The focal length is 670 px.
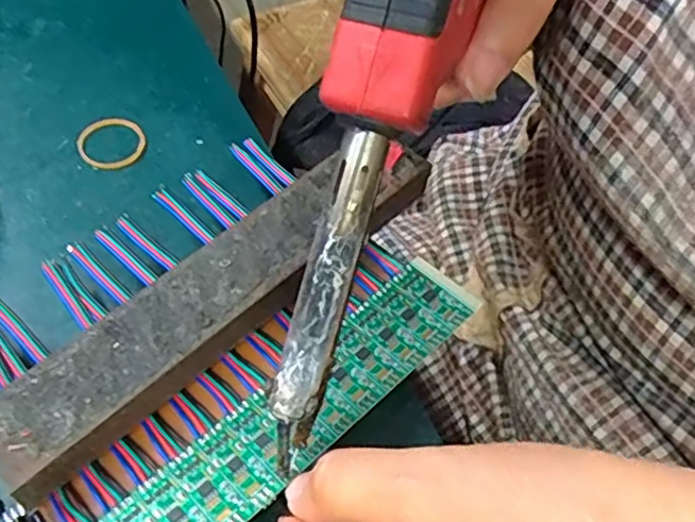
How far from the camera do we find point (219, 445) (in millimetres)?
218

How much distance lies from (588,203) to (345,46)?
133mm

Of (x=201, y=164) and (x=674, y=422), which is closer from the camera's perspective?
(x=674, y=422)

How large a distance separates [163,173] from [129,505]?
0.525 feet

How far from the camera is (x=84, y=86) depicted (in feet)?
1.130

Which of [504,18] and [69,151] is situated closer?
[504,18]

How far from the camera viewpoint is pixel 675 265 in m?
0.206

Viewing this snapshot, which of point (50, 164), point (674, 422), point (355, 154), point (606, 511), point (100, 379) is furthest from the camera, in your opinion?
point (50, 164)

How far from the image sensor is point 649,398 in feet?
0.852

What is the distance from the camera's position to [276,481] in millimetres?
211

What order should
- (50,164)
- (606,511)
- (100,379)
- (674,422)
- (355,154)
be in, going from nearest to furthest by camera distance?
(606,511), (355,154), (100,379), (674,422), (50,164)

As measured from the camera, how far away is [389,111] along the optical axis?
0.174 metres

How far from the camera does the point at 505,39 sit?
22.0cm

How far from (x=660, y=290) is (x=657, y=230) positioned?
36 mm

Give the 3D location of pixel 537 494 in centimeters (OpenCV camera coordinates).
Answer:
(4.2, 5.2, 14.9)

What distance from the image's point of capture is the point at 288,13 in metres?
0.744

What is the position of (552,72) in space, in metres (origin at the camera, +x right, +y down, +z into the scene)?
(0.070, -0.065, 0.242)

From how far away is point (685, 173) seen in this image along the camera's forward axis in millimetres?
195

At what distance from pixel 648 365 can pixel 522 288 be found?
9.7 centimetres

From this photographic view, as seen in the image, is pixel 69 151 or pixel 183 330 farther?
pixel 69 151

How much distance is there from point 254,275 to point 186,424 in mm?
57

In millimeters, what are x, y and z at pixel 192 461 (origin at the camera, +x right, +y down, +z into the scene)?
(-51, 66, 214)

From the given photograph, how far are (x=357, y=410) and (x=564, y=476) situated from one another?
0.088 meters
